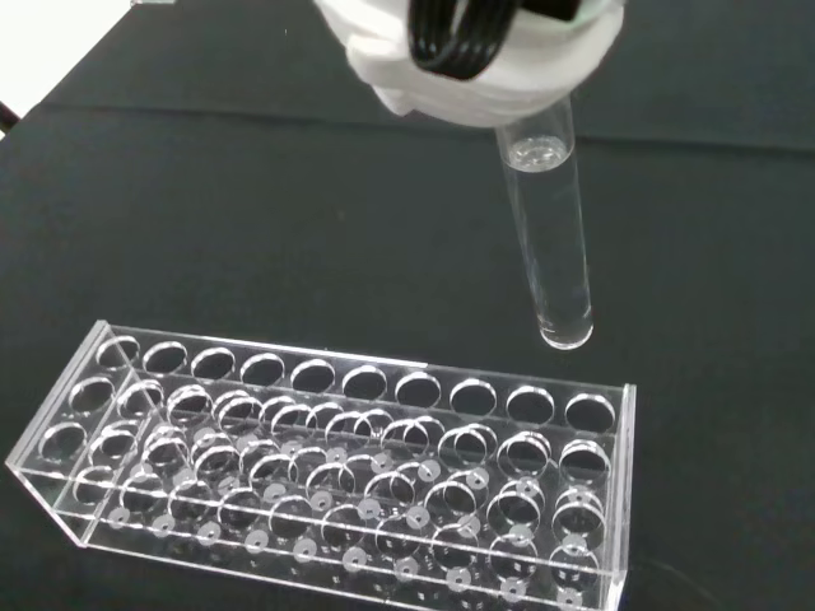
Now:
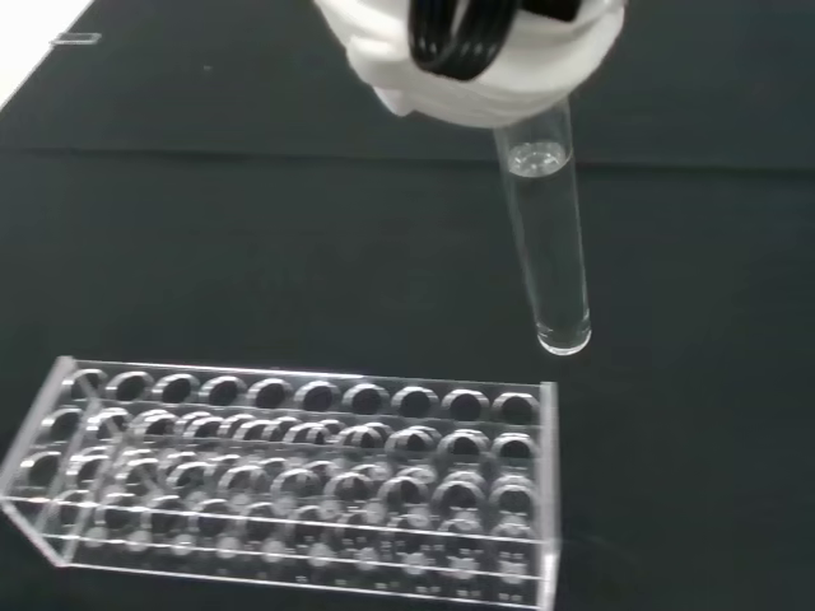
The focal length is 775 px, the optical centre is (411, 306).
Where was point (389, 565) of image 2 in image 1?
[428, 580]
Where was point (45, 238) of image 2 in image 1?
[94, 196]
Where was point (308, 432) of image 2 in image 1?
[352, 421]
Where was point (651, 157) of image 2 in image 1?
[754, 140]
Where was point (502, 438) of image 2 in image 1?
[566, 445]
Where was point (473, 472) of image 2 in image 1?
[531, 482]
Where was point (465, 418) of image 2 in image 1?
[526, 419]
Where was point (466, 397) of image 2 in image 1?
[531, 396]
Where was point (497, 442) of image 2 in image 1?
[560, 449]
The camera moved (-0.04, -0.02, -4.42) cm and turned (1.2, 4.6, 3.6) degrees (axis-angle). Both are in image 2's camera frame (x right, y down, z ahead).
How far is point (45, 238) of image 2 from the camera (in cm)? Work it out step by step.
Match in image 1: (94, 196)
Lens distortion: small
Corrected for the turn = (94, 196) rotated by (-1.2, -4.6, -3.6) degrees = (14, 231)
Disparity in x = 14 - 45 = -31 px
Pixels from centre = 14 - 411 = -397 px
Depth = (focal length * move right - pixels from centre * move ahead) / disparity = (775 * (-0.04) - (-397) * (-4.42)) / (-31) = (-31 - 1754.74) / (-31) = -1785.74 / (-31) = 57.6 cm
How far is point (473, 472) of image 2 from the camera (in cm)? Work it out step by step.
Match in image 1: (531, 482)
Lens distortion: small
Corrected for the turn = (531, 482) rotated by (-1.2, -4.6, -3.6) degrees = (480, 491)
Disparity in y = 491 - 472 = 19 px
Pixels from centre = 491 - 306 = 185 px
Depth = (focal length * move down - pixels from centre * move ahead) / disparity = (775 * (-0.02) - 185 * (-4.42)) / 19 = (-15.5 - (-817.7)) / 19 = 802.2 / 19 = 42.2 cm
